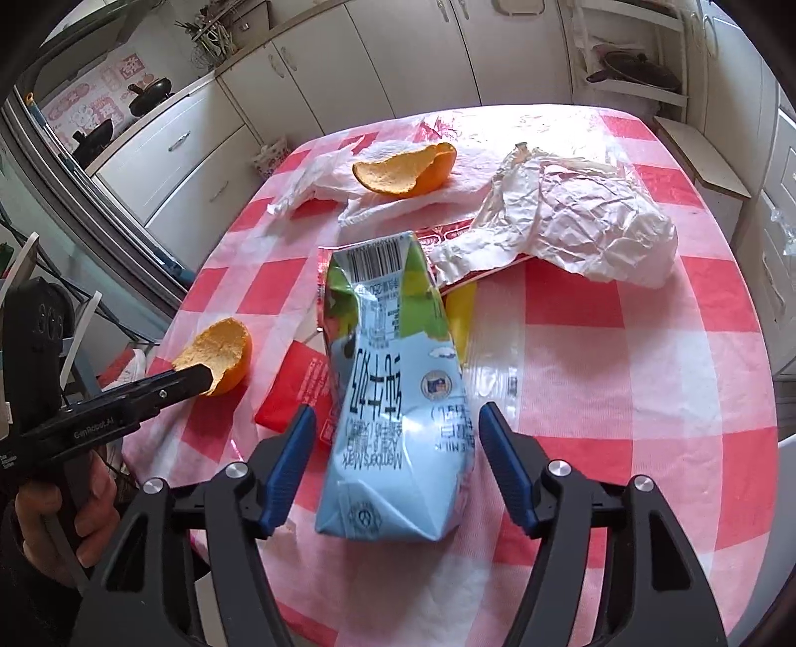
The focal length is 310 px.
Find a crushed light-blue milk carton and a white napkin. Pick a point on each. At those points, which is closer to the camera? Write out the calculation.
Crushed light-blue milk carton: pixel (398, 398), depth ≈ 10.8 cm
White napkin: pixel (319, 184), depth ≈ 26.2 cm
Comparison: 10.8 < 26.2
Closer: crushed light-blue milk carton
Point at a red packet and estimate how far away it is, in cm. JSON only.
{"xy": [304, 383], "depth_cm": 15.5}
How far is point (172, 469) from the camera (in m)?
0.17
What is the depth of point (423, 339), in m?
0.12
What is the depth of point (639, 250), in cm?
11.4
